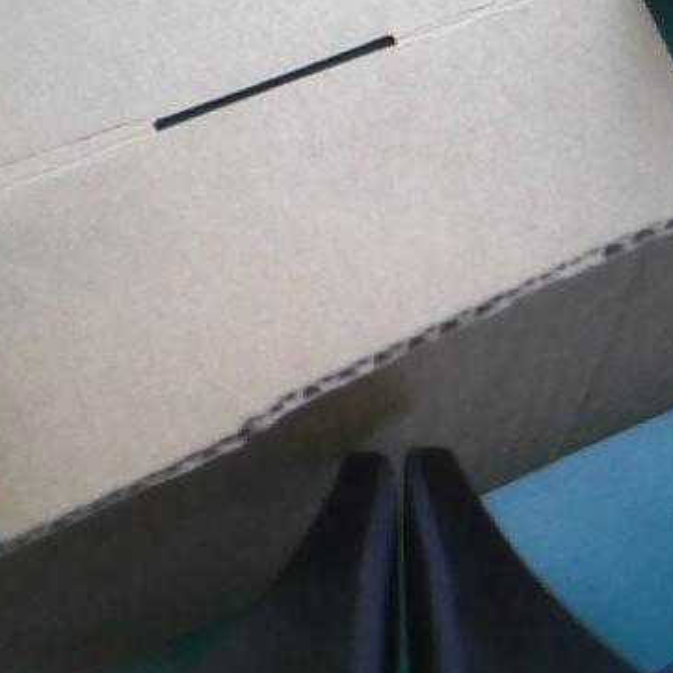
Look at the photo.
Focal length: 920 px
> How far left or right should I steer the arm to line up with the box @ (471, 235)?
1.7 cm to the right, roughly.
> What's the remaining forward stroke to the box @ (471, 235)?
Close to 9.5 cm.
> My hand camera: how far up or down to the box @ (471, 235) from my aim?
Just 0.8 cm up.
